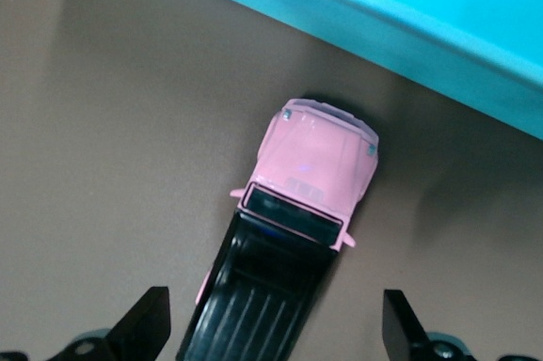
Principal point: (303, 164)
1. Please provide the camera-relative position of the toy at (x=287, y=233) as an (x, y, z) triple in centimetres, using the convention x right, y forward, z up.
-0.6, 14.6, -2.8
